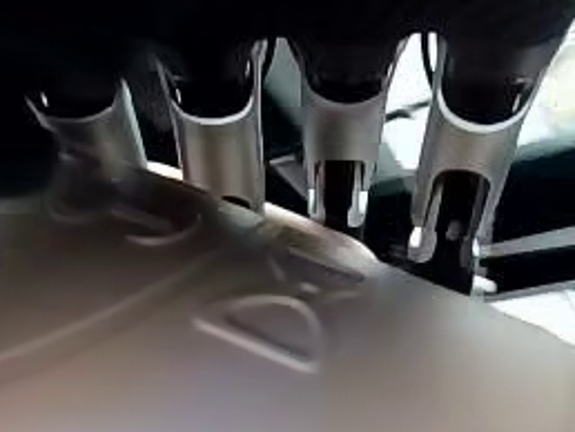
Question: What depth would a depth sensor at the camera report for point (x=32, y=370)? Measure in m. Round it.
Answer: roughly 0.07 m

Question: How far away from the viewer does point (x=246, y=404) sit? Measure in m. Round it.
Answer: roughly 0.07 m

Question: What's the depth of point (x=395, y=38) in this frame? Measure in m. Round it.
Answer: roughly 0.08 m

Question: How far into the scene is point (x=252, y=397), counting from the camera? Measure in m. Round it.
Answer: roughly 0.07 m

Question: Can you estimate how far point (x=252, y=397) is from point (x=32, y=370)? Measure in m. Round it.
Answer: roughly 0.02 m

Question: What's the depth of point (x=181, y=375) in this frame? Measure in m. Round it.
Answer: roughly 0.07 m

